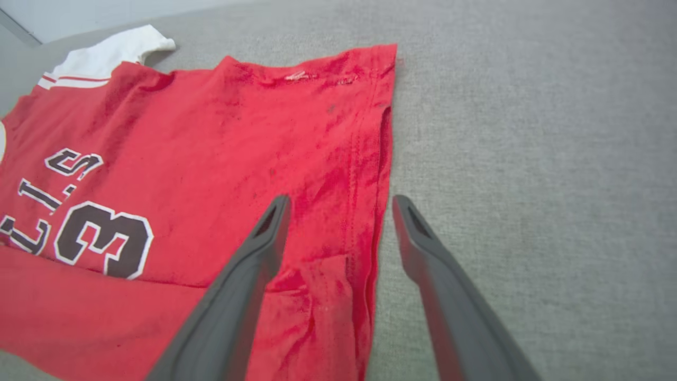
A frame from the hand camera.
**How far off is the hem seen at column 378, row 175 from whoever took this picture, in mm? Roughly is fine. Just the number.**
154

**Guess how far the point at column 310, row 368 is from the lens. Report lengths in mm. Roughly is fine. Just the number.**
115

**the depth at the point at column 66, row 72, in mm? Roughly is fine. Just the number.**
290

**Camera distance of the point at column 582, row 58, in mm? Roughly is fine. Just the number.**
183

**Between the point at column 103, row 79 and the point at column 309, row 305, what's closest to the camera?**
point at column 309, row 305

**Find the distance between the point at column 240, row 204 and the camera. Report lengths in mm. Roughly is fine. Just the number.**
161

